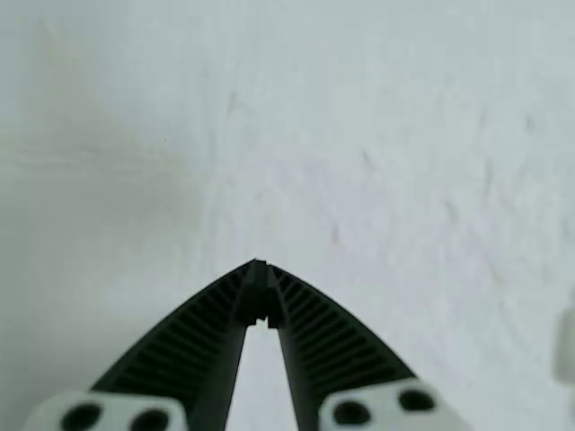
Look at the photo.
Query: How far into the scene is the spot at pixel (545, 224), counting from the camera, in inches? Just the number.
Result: 7.5
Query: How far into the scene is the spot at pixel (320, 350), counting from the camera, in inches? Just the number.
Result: 3.6
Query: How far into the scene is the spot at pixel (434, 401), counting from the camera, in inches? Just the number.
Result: 3.0
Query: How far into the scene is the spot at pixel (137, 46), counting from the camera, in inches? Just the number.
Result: 8.3
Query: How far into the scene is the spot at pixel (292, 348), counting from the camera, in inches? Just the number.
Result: 3.7
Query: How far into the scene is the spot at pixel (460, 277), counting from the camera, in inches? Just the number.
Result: 7.6
